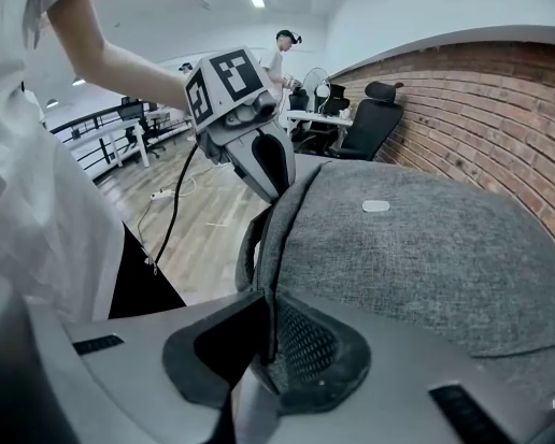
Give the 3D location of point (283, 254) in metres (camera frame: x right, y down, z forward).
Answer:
(0.005, 0.028, 0.137)

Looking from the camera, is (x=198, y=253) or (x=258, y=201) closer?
(x=198, y=253)

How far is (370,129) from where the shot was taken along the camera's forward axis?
0.997 meters

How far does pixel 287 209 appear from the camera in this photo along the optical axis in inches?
6.13

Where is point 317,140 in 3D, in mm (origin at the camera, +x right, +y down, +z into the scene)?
(400, -794, 1453)

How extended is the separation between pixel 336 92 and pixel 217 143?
2.180m

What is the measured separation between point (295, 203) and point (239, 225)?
46.39 inches

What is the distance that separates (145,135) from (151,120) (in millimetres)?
516

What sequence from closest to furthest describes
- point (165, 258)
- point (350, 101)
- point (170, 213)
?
point (165, 258) < point (170, 213) < point (350, 101)

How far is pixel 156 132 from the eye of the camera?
232.3cm

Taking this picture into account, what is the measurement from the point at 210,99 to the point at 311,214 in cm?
15.0

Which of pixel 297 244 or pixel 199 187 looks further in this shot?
pixel 199 187

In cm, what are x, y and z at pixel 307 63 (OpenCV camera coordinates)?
(68.8, -345.3, 263.8)

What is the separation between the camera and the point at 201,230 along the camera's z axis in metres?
1.217

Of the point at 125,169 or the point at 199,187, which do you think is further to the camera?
the point at 125,169

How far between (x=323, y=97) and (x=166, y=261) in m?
2.124

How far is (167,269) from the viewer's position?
948mm

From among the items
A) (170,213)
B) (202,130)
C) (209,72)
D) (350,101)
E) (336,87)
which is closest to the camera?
(209,72)

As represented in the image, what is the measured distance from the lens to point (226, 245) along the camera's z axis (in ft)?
3.728

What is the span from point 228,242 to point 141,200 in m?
1.213

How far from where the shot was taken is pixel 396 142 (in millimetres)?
962

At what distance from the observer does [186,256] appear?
1037mm

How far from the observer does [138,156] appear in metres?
2.301
